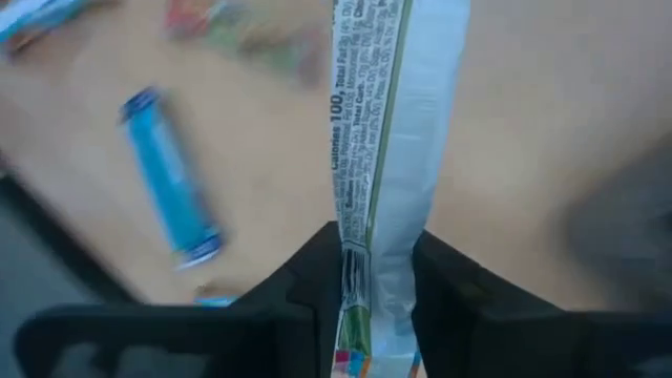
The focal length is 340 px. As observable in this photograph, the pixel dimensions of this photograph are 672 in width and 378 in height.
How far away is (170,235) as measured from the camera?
0.818 ft

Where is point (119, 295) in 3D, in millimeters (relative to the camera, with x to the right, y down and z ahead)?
(-175, 87, 275)

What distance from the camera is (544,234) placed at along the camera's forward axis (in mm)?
213

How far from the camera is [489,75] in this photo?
217mm

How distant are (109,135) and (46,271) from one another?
131 millimetres

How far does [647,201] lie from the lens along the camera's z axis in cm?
20.1

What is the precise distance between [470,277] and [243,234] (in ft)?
0.685

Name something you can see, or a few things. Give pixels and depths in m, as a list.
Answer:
- silvery-white granola bar (383,116): 0.077 m

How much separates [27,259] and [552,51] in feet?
1.431

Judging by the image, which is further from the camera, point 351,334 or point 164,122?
point 164,122

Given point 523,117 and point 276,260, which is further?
point 276,260

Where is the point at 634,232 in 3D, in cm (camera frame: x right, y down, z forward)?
(18.1, 2.7, 20.3)

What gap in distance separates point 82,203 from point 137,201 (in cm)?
5.4

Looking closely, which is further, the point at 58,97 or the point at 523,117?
the point at 58,97

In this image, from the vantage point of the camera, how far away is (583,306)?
21.0 cm

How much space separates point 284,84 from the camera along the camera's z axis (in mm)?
246

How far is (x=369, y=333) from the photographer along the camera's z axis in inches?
3.57

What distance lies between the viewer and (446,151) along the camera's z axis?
0.224m
